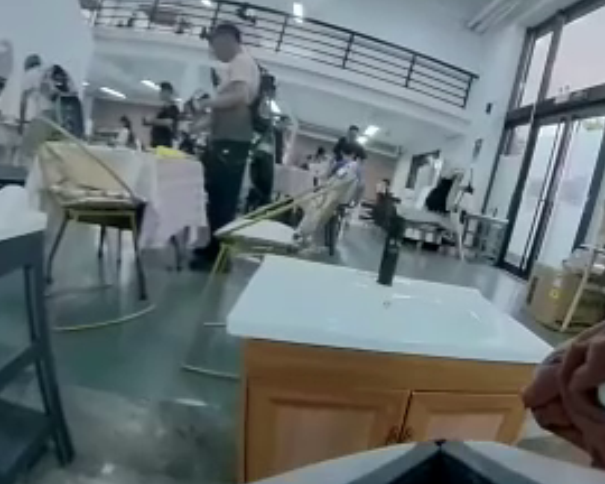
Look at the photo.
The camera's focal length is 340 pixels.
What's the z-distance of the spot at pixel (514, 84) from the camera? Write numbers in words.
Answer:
Four hundred ninety-four centimetres
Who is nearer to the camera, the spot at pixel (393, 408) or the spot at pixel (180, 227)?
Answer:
The spot at pixel (393, 408)
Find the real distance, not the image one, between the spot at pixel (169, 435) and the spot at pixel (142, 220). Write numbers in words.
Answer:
Ninety-four centimetres
